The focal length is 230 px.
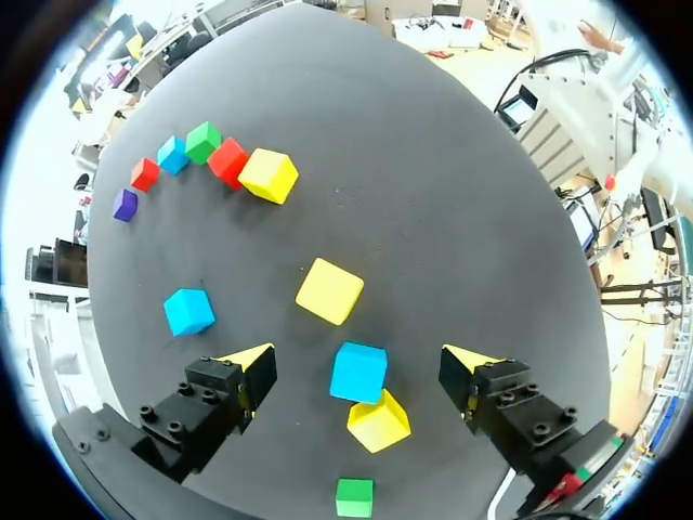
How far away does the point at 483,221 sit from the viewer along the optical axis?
15.7cm

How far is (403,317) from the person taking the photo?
0.507 feet

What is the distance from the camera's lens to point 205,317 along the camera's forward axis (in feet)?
0.503

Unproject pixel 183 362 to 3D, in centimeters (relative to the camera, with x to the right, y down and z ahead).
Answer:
(-17.4, 9.8, 16.4)

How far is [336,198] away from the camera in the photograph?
0.170 meters

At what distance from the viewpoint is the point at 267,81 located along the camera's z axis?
199 millimetres

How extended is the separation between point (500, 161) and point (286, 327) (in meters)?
0.231

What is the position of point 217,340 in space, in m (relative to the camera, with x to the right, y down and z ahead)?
(-0.121, 0.066, 0.164)

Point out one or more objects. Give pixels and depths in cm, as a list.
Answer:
- blue cube [360, 372]: 12.3 cm
- yellow cube [378, 421]: 11.9 cm

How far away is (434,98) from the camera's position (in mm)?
176

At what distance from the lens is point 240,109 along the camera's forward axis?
0.641 feet

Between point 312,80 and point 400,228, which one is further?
point 312,80

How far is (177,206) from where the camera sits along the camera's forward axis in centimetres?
18.6

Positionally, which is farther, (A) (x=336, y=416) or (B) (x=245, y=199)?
(B) (x=245, y=199)

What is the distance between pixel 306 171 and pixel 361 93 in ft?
0.348

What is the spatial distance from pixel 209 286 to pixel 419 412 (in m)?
0.203

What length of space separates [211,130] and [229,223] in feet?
0.360
